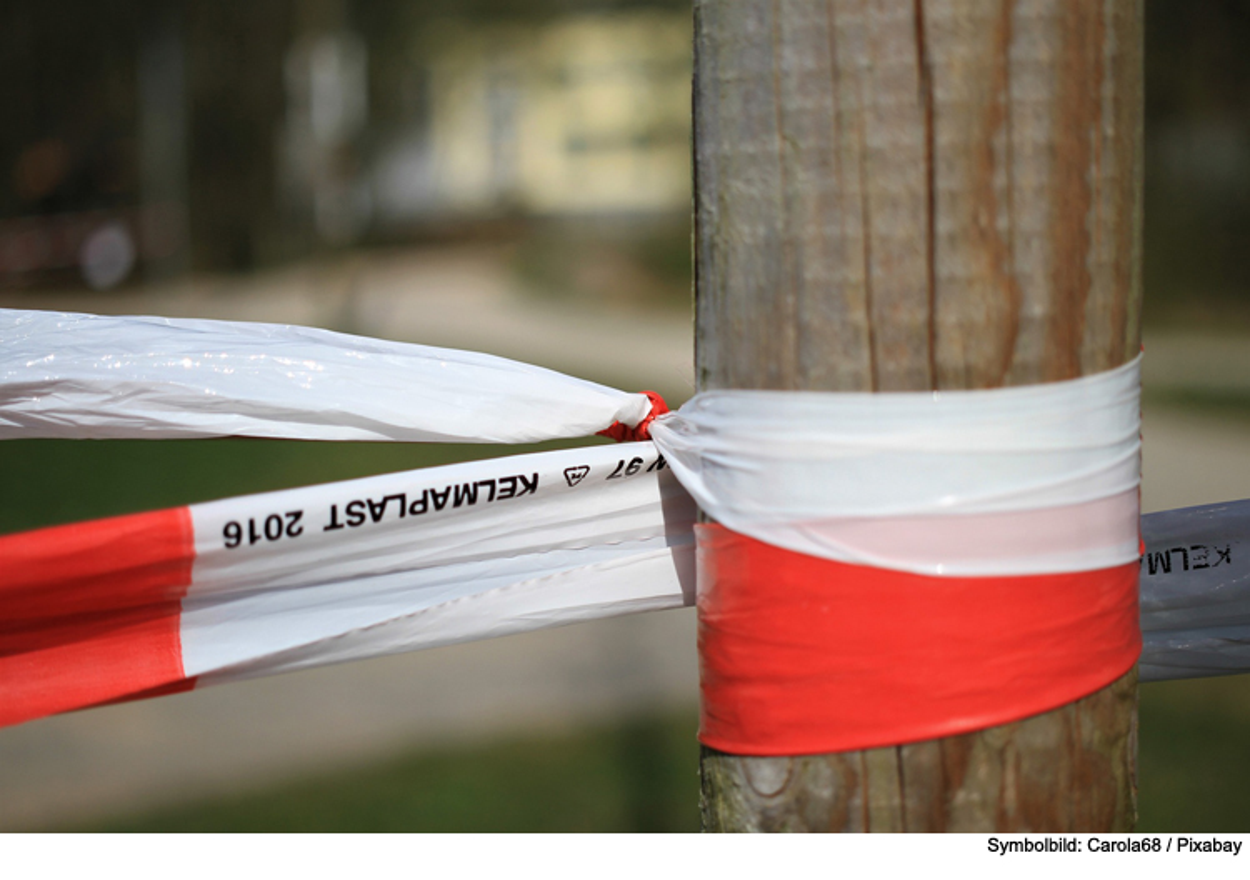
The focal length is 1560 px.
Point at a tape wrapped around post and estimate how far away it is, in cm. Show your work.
Position in the image: (909, 559)
Edges: (699, 595), (1139, 515)
Size in the image = √((1139 − 699)² + (595 − 515)²) = 447 px
Real size ≈ 14.5 cm
Depth = focal length × real size ÷ size in the image = 1560 × 14.5 ÷ 447 = 50.6 cm
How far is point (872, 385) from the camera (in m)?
0.502
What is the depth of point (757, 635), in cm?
52.0
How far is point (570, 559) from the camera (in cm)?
60.7
